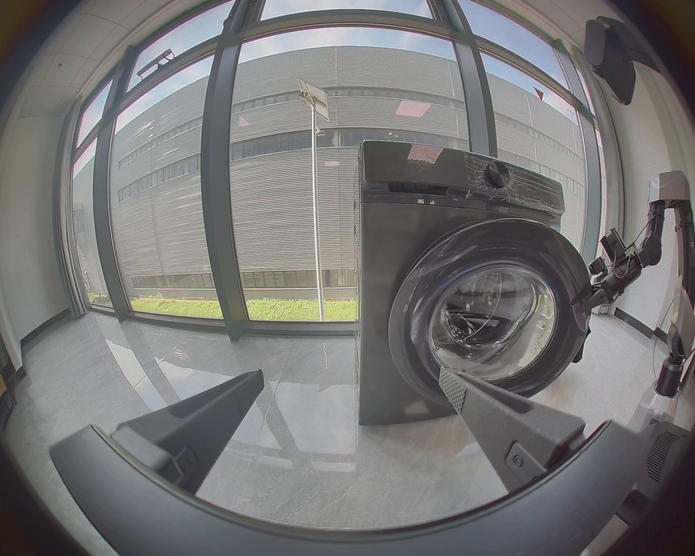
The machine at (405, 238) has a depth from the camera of 352 mm.
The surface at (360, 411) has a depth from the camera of 514 mm.
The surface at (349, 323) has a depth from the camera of 1137 mm.
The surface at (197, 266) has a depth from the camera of 1031 mm.
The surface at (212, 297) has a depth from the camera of 1098 mm.
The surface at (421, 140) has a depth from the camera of 818 mm.
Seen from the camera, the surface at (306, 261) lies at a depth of 1029 mm.
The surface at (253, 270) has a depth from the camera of 1047 mm.
